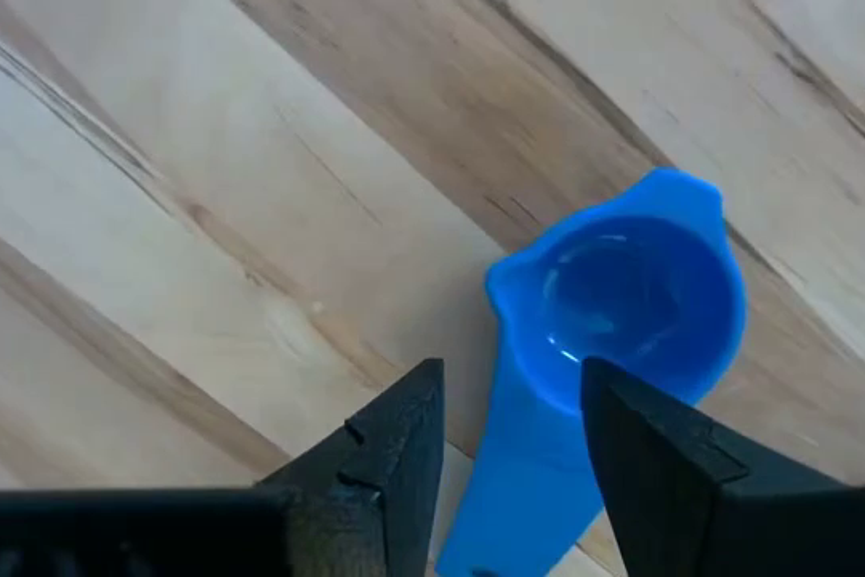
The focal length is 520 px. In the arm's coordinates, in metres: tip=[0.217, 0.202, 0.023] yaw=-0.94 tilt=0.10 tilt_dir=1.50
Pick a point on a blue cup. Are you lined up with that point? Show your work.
Blue cup: pixel (628, 313)
Spot straight below the gripper: (519, 358)
Offset right in the image: about 0.028 m
Offset up in the image: about 0.006 m
Image right, in the arm's axes = (cos(yaw), sin(yaw)) = (cos(-0.94), sin(-0.94)) = (0.590, -0.808)
Image up, in the arm's axes = (-sin(yaw), cos(yaw)) = (0.808, 0.590)
Move = offset right * image right + offset up * image up = 0.028 * (0.590, -0.808) + 0.006 * (0.808, 0.590) = (0.021, -0.019) m
New position = tip + move = (0.217, 0.202) + (0.021, -0.019) = (0.238, 0.183) m
Distance to move = sqrt(0.021^2 + (-0.019)^2) = 0.028 m
Lined up (within 0.02 m)? 0.028 >= 0.02, so no
